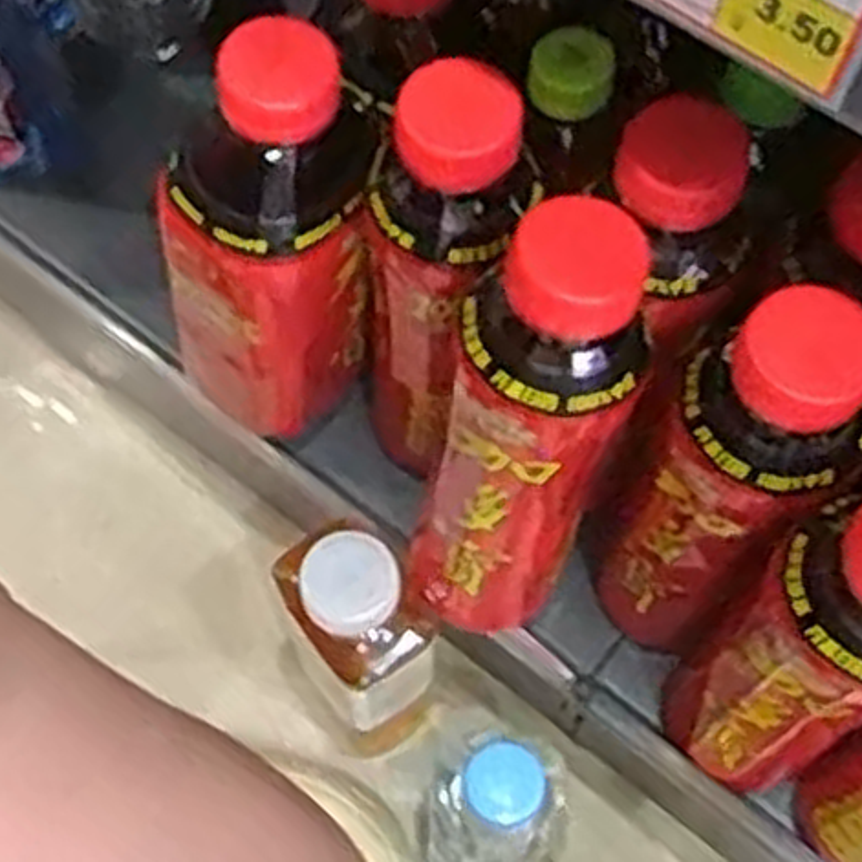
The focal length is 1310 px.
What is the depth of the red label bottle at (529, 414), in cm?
46.5
